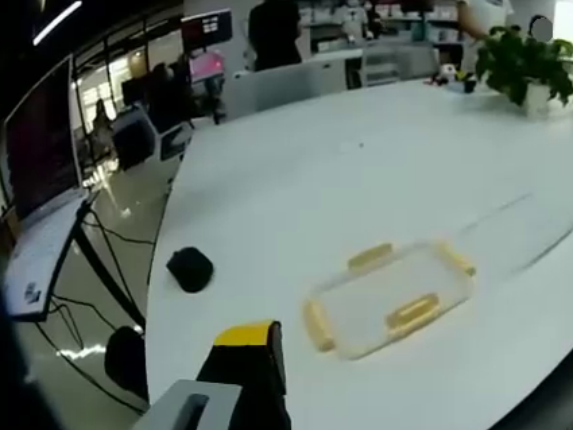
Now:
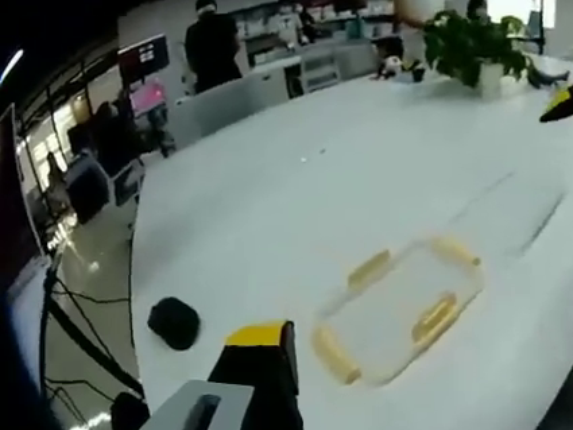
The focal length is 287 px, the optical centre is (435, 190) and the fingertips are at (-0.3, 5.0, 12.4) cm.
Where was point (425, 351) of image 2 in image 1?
[400, 339]
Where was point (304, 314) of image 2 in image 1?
[301, 288]
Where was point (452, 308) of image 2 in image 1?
[433, 307]
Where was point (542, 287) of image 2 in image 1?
[529, 308]
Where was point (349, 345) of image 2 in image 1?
[333, 321]
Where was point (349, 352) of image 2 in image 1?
[331, 326]
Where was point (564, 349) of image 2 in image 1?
[540, 364]
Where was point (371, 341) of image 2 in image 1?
[352, 321]
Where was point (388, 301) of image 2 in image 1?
[379, 289]
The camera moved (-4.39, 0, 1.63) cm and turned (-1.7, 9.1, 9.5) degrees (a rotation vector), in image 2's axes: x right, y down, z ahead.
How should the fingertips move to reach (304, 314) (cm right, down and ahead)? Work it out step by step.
Match in image 1: (301, 288)
Lens distortion: too large to triangulate
Depth ≈ 27.2 cm
Right of the camera ≈ -14.6 cm
Down from the camera ≈ 13.7 cm
From the fingertips = (right, down, depth) − fingertips = (-14.6, 13.7, 27.2) − (-0.3, 5.0, 12.4) = (-14.3, 8.7, 14.8) cm
Would closing now pinch that exact spot? no
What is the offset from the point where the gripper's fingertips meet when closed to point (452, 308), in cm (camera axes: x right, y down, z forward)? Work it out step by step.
Match in image 1: (433, 307)
Lens distortion: small
Corrected for the turn = (433, 307) rotated by (1.7, -9.1, -9.5) degrees = (406, 301)
Parallax in x = 406 − 452 = -46 px
Pixels from centre = 406 − 435 = -29 px
Depth = (focal length × move right − pixels from centre × move ahead) / parallax = (287 × (-4.39) − (-29) × 1.63) / (-46) = (-1259.93 − (-47.27)) / (-46) = -1212.66 / (-46) = 26.4 cm
Right of the camera ≈ 1.6 cm
Down from the camera ≈ 11.4 cm
From the fingertips = (right, down, depth) − fingertips = (1.6, 11.4, 26.4) − (-0.3, 5.0, 12.4) = (1.9, 6.4, 14.0) cm
Would closing now pinch that exact spot? no
